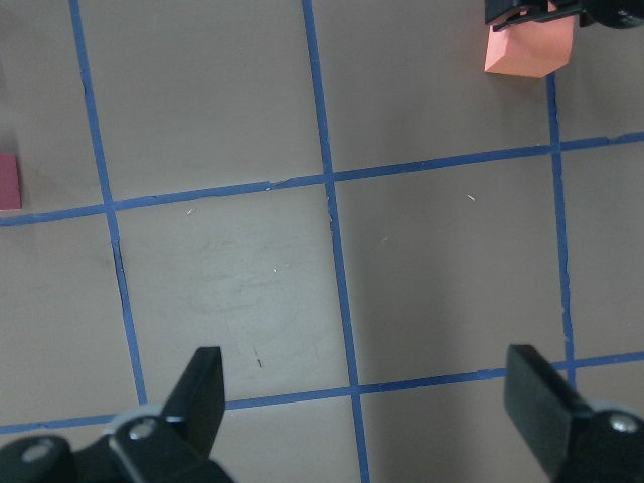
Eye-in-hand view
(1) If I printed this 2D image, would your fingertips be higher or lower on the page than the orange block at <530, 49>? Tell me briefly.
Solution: In the 2D image, the fingertips appear lower than the orange block at <530, 49>.
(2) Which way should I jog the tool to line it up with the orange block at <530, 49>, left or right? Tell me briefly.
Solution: My answer: right.
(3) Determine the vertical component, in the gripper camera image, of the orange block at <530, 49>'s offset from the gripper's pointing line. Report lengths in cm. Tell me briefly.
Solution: A correction of 15.1 centimeters up.
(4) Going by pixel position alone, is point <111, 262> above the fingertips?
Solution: Yes.
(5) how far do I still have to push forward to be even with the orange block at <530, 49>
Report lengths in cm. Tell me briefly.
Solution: It's 30.3 centimeters.
